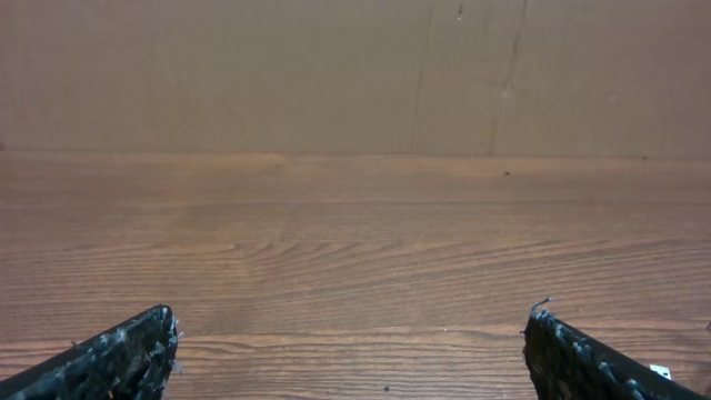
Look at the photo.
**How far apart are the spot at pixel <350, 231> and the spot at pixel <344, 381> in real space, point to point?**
18.9 cm

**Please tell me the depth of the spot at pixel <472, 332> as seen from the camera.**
30.6 cm

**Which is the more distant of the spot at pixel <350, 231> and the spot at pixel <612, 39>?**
the spot at pixel <612, 39>

